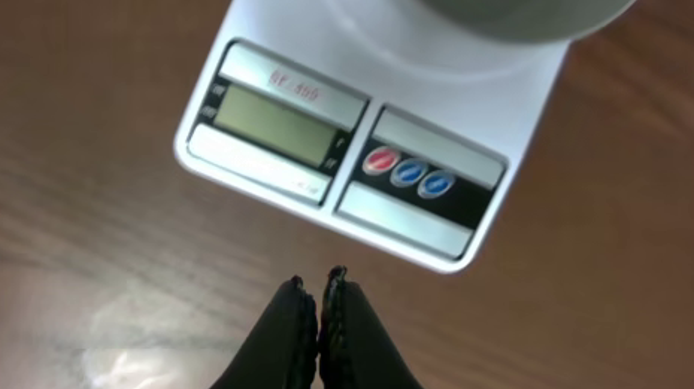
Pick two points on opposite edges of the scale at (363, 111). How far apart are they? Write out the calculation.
True size ≈ 15.0 cm
Opposite edges: (231, 6), (531, 136)
Apparent size = √((531 - 231)² + (136 - 6)²) = 327 px
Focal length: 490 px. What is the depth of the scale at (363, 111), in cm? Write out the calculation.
Depth = focal length · true size / apparent size = 490 · 15.0 / 327 = 22.5 cm
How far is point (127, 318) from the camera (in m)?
0.228
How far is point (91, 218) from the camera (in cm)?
22.4
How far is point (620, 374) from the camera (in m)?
0.263
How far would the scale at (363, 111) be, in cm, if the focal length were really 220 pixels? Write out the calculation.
Depth = focal length · true size / apparent size = 220 · 15.0 / 327 = 10.1 cm
